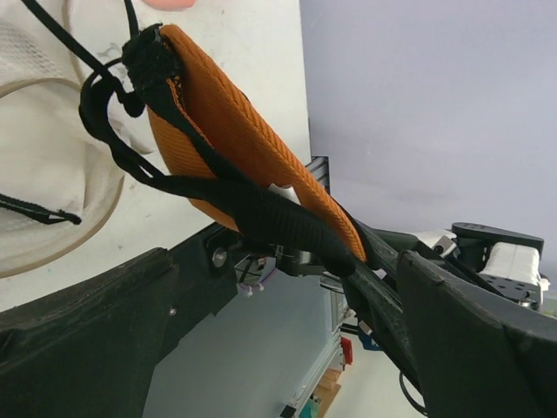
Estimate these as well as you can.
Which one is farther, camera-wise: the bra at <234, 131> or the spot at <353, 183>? The spot at <353, 183>
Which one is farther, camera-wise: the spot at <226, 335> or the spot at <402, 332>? The spot at <226, 335>
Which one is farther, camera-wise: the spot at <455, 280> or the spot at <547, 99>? The spot at <547, 99>
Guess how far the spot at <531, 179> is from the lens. Around 26.8 inches
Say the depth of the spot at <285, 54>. Around 26.3 inches
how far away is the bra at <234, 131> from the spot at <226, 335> Around 21.9 inches
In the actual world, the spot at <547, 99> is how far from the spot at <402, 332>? Around 24.9 inches
